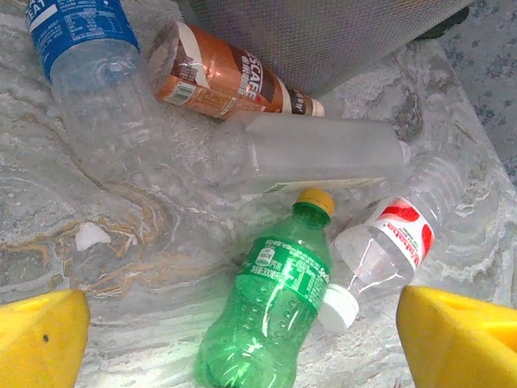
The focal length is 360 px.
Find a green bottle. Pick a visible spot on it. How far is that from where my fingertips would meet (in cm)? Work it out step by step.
Where the fingertips would meet: pixel (241, 308), depth: about 9.3 cm
Green bottle: pixel (272, 311), depth: about 22.2 cm
Forward = object depth - fingertip depth = 22.2 - 9.3 = 12.9 cm
Right of the fingertips: about 2.1 cm
Down from the fingertips: about 5.0 cm
Total distance = sqrt(forward^2 + right^2 + down^2) = sqrt(12.9^2 + 2.1^2 + 5.0^2) = 14.0 cm
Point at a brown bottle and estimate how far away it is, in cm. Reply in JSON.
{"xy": [214, 71], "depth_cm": 25.6}
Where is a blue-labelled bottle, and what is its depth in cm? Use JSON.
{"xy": [85, 26], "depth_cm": 21.5}
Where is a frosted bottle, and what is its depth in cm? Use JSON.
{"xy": [314, 149], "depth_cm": 28.4}
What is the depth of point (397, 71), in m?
0.486
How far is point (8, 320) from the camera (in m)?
0.073
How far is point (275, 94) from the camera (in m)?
0.294
